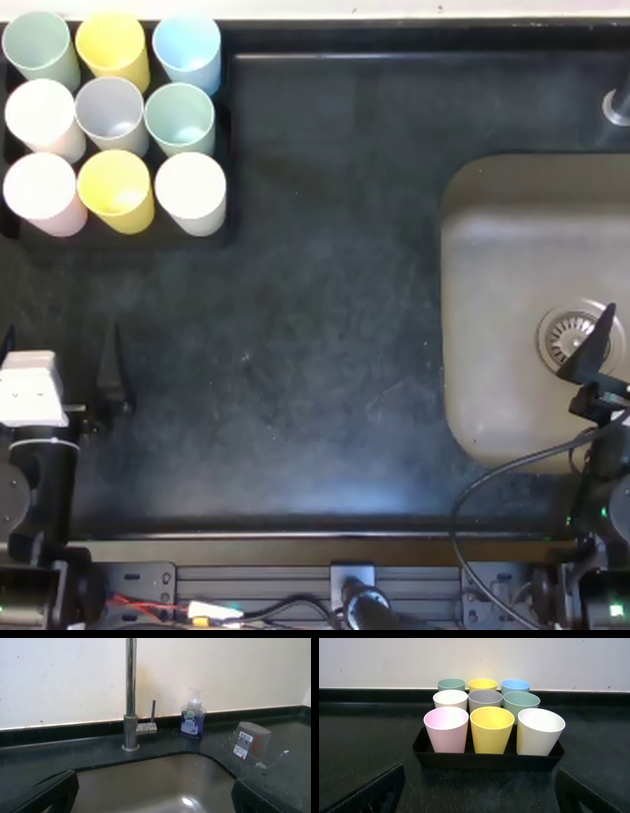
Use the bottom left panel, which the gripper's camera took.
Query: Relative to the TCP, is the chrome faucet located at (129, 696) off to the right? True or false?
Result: false
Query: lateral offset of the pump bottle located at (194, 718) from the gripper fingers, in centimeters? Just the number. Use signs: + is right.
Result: 8.9
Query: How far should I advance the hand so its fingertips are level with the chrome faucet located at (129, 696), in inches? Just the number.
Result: 10.7
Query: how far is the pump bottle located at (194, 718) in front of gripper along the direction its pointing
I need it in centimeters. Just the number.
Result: 33.4
